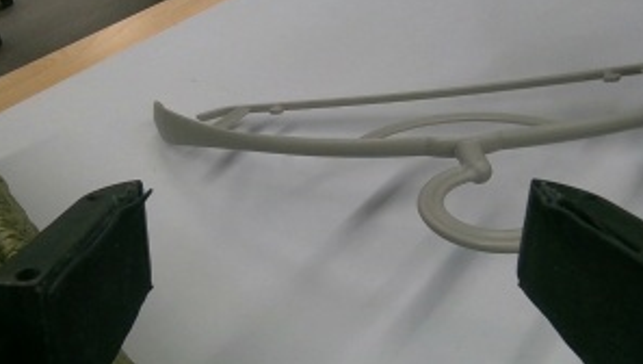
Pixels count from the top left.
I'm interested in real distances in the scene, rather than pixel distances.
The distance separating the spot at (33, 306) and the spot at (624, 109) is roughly 40.9 centimeters.
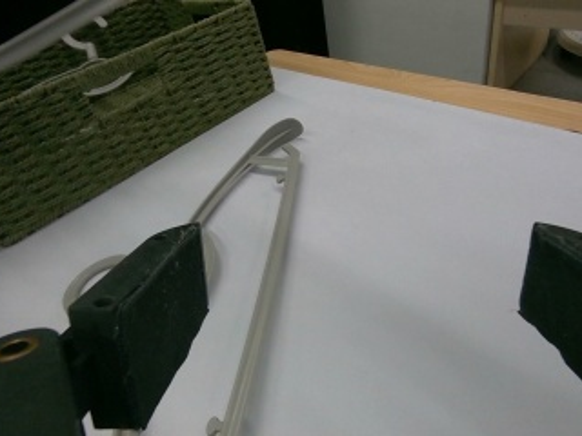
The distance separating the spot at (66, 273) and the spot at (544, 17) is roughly 144.4 centimeters.
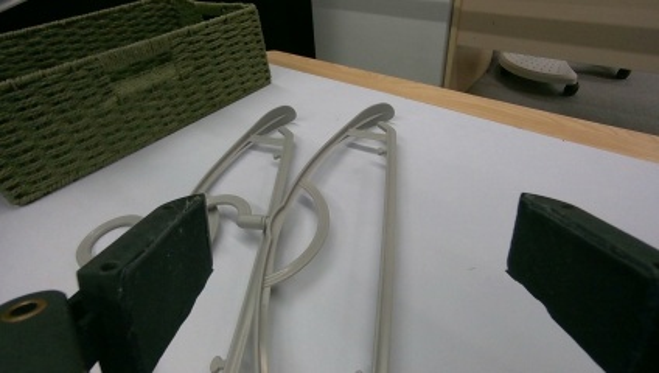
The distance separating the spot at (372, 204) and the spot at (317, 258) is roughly 7.9 centimeters.
